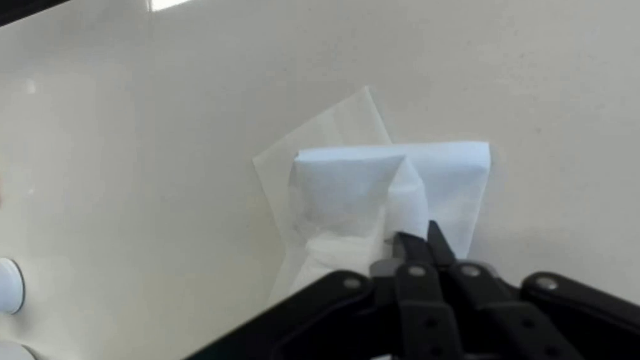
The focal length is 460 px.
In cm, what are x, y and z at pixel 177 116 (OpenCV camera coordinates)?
(-9.0, -4.0, 29.7)

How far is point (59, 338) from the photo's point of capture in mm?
385

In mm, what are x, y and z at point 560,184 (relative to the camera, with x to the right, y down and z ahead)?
(96, 2, 183)

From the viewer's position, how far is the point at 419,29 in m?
0.212

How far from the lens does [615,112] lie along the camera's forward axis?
173 mm

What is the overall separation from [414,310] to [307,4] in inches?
7.40

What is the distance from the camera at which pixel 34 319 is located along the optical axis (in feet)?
1.327

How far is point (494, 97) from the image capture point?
19.5 cm

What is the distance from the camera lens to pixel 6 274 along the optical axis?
0.403 metres

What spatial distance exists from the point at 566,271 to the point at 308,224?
0.117 metres

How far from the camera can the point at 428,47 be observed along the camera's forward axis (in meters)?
0.210

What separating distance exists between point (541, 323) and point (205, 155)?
0.227 metres

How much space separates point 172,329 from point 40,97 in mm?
219

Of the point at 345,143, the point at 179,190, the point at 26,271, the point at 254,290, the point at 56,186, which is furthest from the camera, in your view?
the point at 26,271

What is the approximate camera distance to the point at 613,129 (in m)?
0.173

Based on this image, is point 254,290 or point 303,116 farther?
point 254,290

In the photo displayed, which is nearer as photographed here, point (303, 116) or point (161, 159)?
point (303, 116)

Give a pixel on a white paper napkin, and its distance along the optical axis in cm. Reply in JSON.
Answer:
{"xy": [346, 192], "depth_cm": 21.0}
